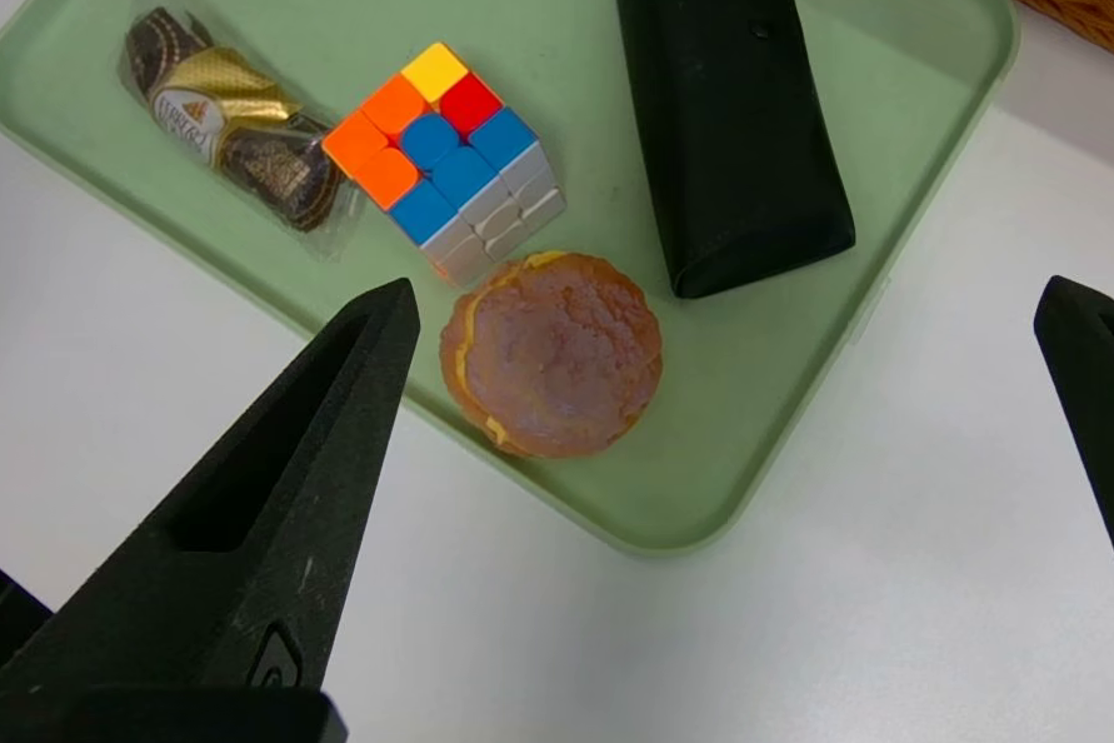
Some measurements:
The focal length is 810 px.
(1) If y coordinates were measured upward from the bottom edge of the photo, which of the bun or the puzzle cube at pixel column 449, row 153 would have the larger y?
Solution: the puzzle cube
(2) If the bun and the black pouch are sorted by x with reverse=True, which ends up last, the bun or the black pouch?
Solution: the bun
